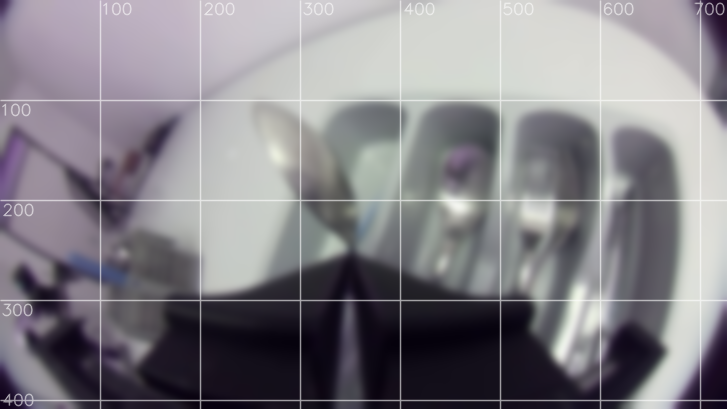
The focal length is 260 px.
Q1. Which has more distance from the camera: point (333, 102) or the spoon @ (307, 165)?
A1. Point (333, 102)

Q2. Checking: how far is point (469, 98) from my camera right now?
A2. About 5.9 inches

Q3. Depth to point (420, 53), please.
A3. About 10.9 inches

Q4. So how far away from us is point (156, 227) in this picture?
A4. About 21.4 inches

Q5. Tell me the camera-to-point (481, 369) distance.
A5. About 1.3 inches

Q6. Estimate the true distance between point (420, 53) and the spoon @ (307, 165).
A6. About 10.7 inches

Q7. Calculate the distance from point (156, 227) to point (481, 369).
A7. About 29.7 inches

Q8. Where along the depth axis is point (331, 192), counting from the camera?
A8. About 3.3 inches

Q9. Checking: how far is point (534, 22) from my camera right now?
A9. About 8.1 inches

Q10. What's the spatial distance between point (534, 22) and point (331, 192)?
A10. About 13.1 inches

